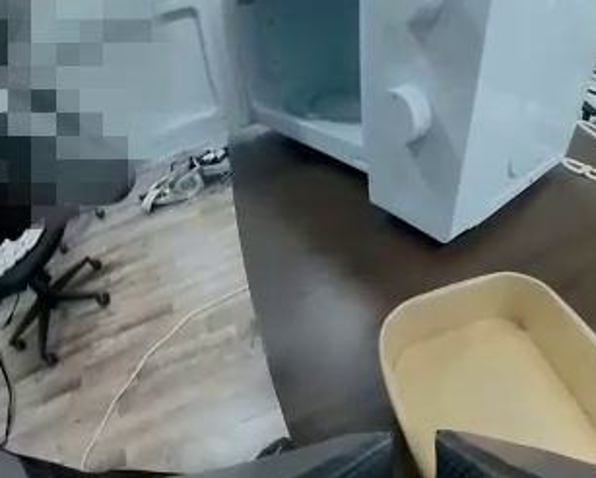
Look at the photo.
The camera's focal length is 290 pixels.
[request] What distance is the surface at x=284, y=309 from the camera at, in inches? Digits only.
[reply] 8.6
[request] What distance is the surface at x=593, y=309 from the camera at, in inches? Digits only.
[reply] 5.6
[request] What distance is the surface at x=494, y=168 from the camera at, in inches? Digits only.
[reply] 7.5
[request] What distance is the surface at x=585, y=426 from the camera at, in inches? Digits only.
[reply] 3.3
